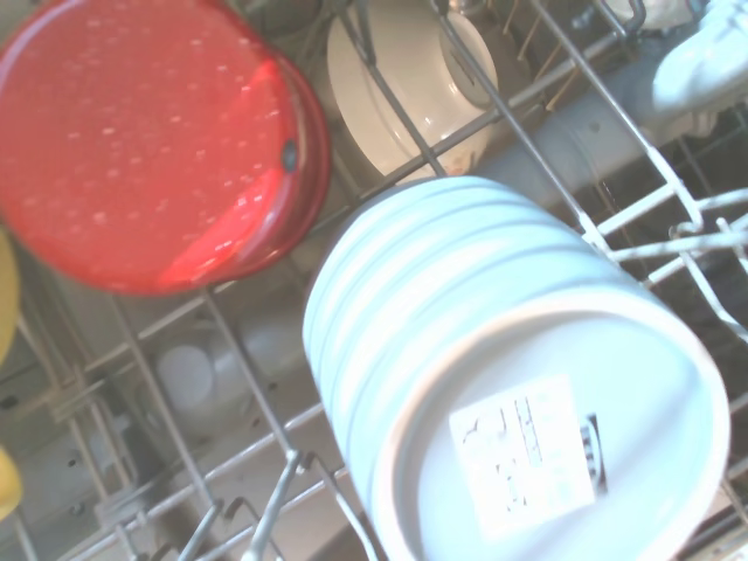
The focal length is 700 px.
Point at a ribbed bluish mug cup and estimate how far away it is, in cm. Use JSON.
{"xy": [476, 341], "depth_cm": 12.9}
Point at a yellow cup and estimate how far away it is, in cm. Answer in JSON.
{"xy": [12, 487], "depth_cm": 23.9}
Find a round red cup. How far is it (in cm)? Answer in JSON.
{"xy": [165, 145], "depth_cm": 17.6}
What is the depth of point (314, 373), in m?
0.183
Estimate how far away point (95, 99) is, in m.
0.173
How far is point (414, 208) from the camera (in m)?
0.175
